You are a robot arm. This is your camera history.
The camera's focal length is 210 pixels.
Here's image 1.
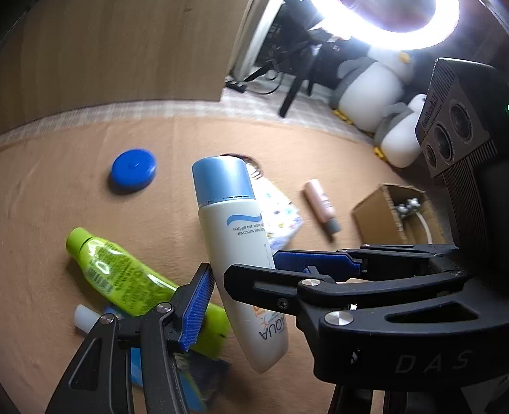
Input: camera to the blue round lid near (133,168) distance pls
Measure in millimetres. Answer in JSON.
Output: {"estimate_mm": 173}
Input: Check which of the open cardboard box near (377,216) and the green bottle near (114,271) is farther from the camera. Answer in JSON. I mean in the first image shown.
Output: {"estimate": "open cardboard box"}
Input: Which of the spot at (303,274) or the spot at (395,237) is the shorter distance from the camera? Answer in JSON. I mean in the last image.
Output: {"estimate": "spot at (303,274)"}
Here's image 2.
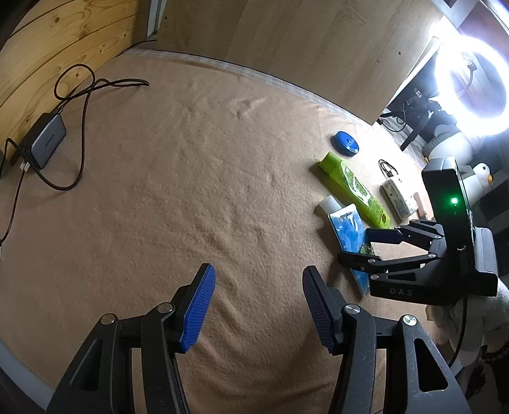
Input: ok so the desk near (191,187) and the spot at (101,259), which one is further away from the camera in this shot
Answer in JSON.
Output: {"estimate": "desk near (191,187)"}
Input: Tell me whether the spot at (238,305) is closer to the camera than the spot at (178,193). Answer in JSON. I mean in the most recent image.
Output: {"estimate": true}
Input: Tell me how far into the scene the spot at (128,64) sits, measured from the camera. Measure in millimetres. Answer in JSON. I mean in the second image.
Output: {"estimate_mm": 267}
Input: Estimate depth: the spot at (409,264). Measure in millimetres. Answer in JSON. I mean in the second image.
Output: {"estimate_mm": 139}
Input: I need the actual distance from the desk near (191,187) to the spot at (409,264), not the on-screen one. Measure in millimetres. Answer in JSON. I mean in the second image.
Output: {"estimate_mm": 221}
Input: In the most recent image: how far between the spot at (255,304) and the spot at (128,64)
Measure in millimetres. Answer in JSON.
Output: {"estimate_mm": 448}
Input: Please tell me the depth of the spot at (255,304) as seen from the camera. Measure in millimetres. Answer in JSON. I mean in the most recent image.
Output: {"estimate_mm": 166}
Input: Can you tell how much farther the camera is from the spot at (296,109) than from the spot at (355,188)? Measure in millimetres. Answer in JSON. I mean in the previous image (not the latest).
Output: {"estimate_mm": 75}
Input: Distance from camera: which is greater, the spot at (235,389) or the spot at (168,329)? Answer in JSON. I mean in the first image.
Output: {"estimate": "spot at (235,389)"}
